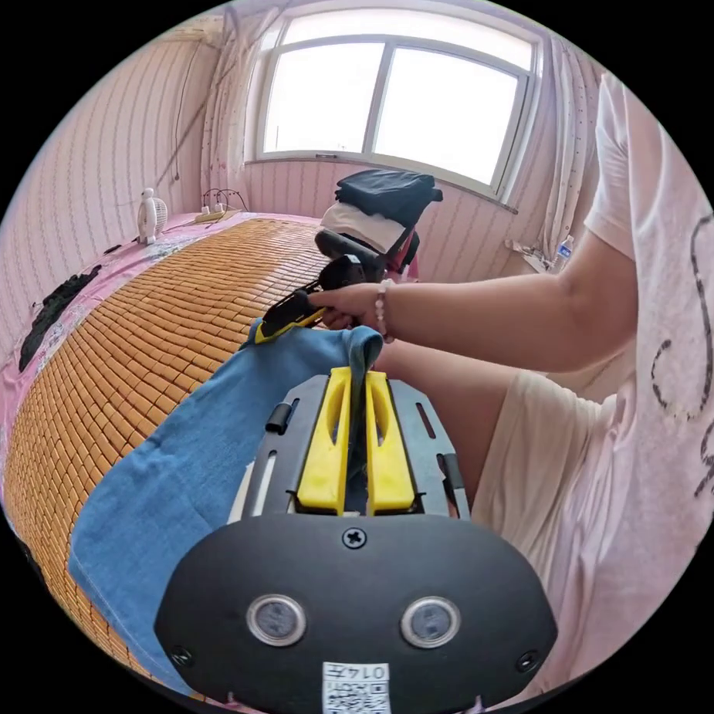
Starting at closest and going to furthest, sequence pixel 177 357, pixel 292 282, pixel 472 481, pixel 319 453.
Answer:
1. pixel 319 453
2. pixel 472 481
3. pixel 177 357
4. pixel 292 282

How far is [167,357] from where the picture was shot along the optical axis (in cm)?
34.9

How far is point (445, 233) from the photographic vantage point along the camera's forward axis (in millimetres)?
1537

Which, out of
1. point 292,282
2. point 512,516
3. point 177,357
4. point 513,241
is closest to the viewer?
point 512,516

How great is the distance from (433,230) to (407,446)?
1.92m

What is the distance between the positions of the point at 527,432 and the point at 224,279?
780mm

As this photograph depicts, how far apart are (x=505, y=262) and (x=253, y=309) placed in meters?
1.95

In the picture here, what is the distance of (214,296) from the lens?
0.51 m

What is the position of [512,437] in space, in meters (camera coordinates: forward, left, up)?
(0.198, -0.176, -0.089)

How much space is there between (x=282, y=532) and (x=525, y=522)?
245mm

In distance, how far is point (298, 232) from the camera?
3.147 feet

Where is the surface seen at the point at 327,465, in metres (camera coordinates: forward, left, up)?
(0.068, 0.010, -0.037)

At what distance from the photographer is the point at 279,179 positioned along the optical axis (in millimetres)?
1545

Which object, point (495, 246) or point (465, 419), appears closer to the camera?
point (465, 419)

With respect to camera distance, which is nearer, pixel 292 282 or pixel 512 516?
pixel 512 516

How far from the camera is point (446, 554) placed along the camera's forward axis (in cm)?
3.7

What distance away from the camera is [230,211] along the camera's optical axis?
1242mm

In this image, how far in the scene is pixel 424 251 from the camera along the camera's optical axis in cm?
168.5

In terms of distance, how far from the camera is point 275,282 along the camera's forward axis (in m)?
0.58

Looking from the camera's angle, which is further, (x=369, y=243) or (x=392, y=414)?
(x=369, y=243)

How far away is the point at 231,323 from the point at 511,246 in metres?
1.93

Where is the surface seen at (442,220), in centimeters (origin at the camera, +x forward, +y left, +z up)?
(147.8, -67.4, 110.1)

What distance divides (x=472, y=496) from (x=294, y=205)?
2.27m
